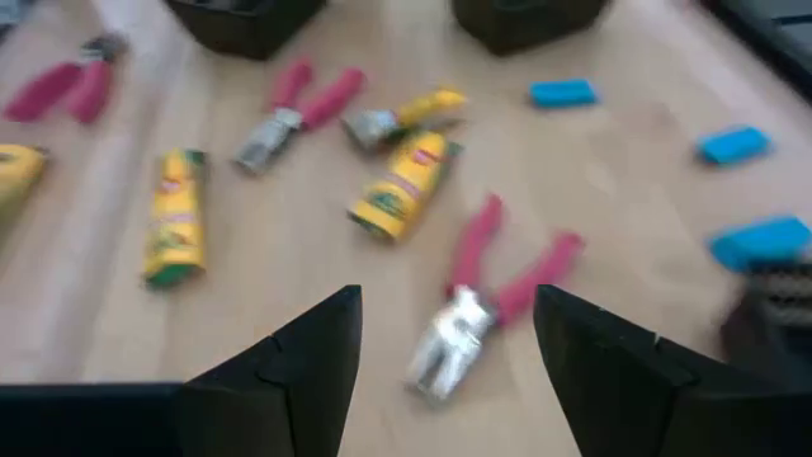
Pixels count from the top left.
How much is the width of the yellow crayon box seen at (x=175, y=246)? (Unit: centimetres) Around 3cm
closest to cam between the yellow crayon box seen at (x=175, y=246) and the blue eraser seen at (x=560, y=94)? The yellow crayon box
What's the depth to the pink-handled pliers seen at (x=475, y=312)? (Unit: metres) Around 0.23m
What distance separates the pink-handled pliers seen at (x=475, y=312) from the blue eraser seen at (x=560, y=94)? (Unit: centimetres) Around 21cm
